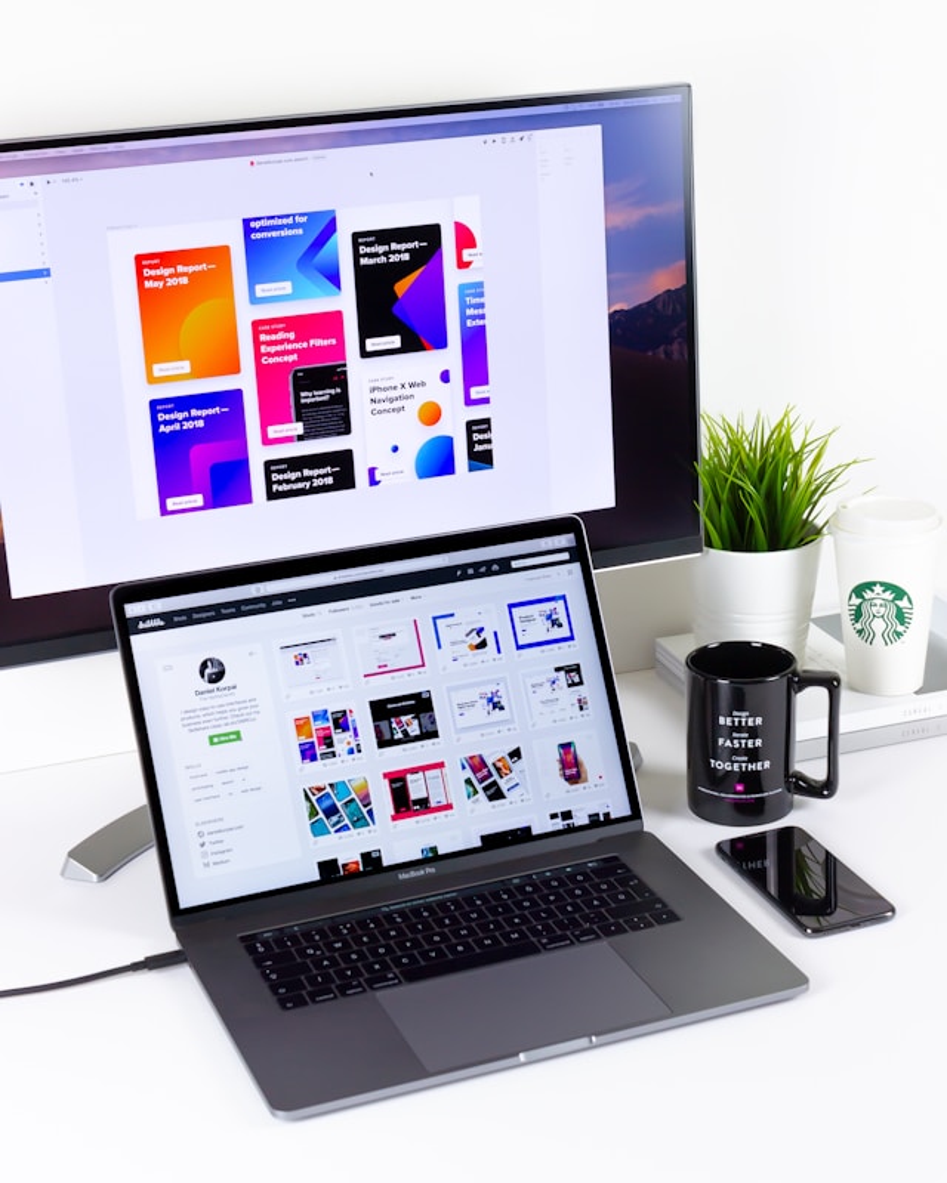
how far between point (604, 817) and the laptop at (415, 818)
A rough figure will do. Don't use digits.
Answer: Twelve centimetres
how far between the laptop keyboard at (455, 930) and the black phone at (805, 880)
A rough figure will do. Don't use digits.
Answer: Twenty-two centimetres
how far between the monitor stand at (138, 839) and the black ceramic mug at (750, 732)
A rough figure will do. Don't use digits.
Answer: Forty centimetres
